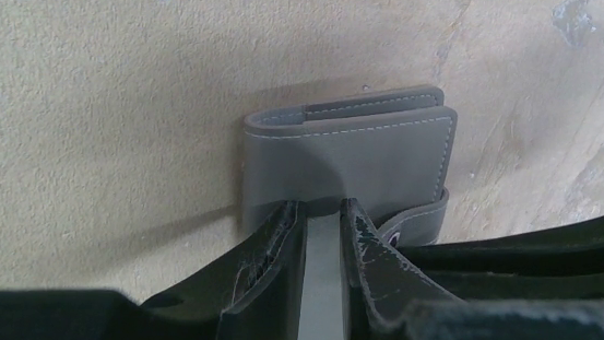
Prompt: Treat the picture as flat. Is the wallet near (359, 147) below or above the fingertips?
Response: above

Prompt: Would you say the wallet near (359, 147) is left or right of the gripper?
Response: right

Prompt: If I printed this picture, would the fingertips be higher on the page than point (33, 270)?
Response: yes

